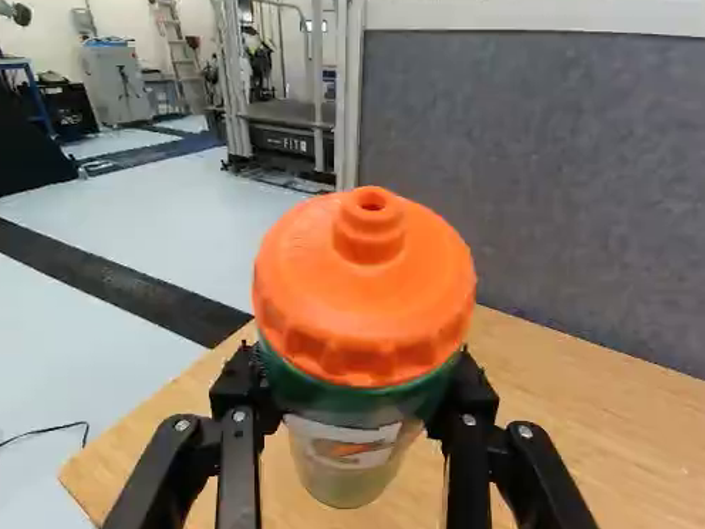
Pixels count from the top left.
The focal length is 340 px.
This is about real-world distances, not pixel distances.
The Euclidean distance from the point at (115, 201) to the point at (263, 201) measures one hundred thirty-two centimetres.
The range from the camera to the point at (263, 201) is three hundred four centimetres.
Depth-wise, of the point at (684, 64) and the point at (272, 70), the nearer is the point at (684, 64).
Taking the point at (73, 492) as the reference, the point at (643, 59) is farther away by seven centimetres.
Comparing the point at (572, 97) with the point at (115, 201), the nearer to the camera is the point at (572, 97).
